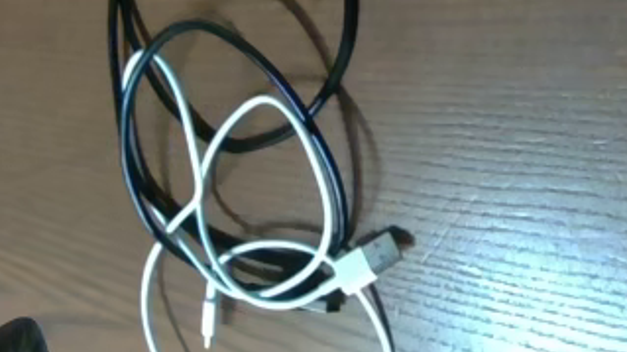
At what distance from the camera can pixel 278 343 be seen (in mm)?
290

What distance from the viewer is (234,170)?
28.3 cm

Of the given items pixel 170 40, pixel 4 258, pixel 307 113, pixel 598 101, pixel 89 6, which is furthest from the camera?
pixel 4 258

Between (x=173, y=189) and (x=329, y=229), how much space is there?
0.348 ft

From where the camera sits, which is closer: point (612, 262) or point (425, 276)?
point (612, 262)

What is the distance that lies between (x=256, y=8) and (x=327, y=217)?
0.305 feet

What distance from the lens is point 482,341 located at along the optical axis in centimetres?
23.5

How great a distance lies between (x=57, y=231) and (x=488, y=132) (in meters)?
0.251

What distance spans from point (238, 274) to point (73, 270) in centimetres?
11.9

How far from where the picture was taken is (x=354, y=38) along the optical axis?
237 millimetres

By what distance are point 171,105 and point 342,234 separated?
102 mm

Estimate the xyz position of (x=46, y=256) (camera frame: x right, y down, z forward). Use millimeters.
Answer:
(-151, 45, 372)

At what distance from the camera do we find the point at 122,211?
32.9 centimetres

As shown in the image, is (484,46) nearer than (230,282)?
Yes

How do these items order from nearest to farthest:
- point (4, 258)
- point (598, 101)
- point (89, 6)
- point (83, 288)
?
point (598, 101), point (89, 6), point (83, 288), point (4, 258)

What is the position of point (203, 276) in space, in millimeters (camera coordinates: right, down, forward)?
(-51, 47, 307)

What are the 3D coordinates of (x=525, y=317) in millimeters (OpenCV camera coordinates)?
(75, 50, 224)

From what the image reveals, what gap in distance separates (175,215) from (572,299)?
18.2 centimetres

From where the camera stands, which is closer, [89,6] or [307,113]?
[307,113]

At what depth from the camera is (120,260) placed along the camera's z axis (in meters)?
0.337

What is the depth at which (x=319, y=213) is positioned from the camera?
263mm

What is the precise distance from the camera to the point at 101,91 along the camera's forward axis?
0.320 metres

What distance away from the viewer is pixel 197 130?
288mm
